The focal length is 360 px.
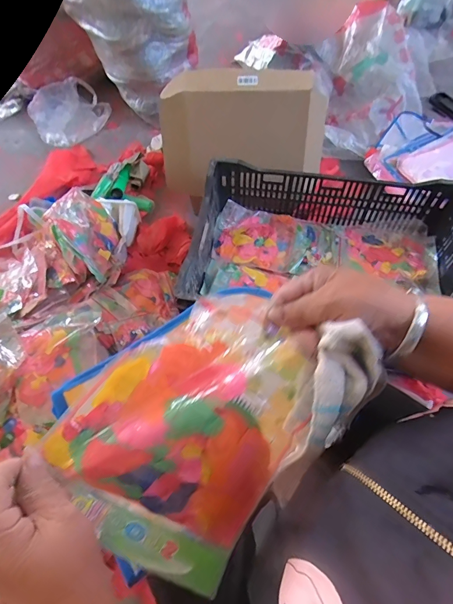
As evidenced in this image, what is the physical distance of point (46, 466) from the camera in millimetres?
266

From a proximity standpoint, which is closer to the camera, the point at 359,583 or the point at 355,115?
the point at 359,583

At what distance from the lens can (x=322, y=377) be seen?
27.6 centimetres

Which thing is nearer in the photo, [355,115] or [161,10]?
[161,10]

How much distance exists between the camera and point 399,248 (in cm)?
90.9

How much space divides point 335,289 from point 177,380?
148mm

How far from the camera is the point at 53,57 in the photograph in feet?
4.746

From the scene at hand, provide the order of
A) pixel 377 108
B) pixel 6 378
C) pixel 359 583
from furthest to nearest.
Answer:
pixel 377 108 → pixel 6 378 → pixel 359 583

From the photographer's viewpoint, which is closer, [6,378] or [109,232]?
[6,378]

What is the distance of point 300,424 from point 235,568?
148 millimetres

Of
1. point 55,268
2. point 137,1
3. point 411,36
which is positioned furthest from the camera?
point 411,36

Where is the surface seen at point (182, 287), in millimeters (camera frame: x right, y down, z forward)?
(-85, -28, 701)

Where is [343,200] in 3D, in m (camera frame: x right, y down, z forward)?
(0.298, -0.258, 0.916)

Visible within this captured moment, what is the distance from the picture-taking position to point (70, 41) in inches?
54.55

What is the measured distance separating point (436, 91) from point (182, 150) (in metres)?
1.132

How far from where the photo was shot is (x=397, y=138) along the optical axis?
47.42 inches

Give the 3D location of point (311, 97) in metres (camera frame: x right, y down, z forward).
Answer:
(0.220, -0.531, 0.939)

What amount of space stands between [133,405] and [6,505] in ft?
0.332

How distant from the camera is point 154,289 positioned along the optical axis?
943 millimetres

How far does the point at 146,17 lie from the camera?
3.734 feet

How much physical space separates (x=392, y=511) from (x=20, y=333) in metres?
0.845

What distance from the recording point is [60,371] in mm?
765

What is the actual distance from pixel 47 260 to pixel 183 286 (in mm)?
417
